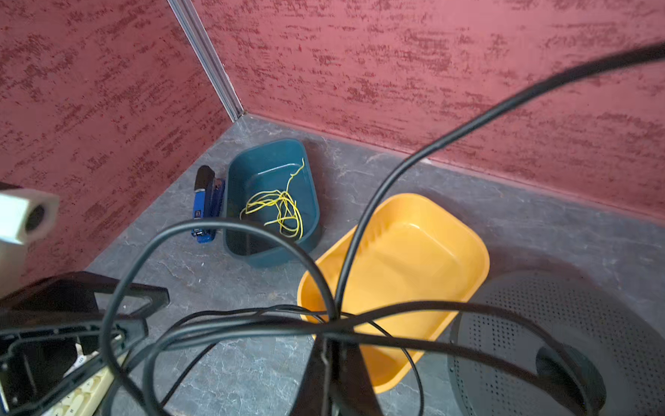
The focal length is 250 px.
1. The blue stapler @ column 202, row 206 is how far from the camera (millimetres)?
494 mm
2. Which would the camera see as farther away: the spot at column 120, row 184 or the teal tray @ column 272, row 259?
The spot at column 120, row 184
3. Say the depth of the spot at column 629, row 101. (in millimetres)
308 mm
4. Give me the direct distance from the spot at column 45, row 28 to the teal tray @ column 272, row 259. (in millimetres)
527 mm
